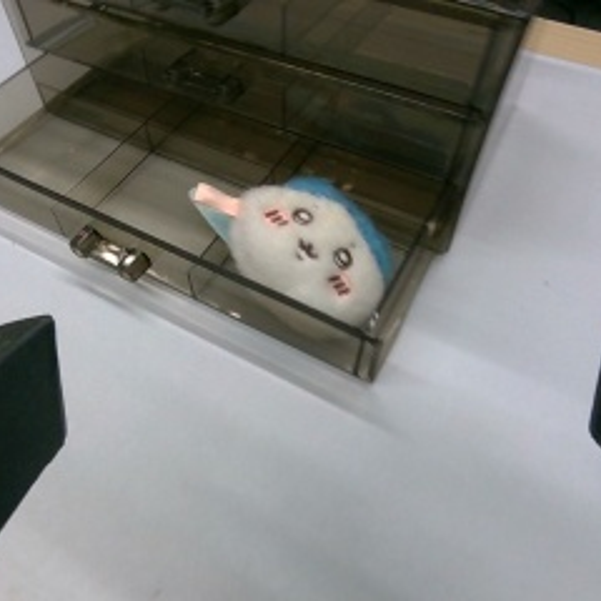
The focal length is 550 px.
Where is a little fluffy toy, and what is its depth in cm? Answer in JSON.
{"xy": [306, 241], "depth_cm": 19.2}
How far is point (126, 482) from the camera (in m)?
0.181
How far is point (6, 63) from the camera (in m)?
0.338
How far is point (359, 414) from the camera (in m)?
0.195
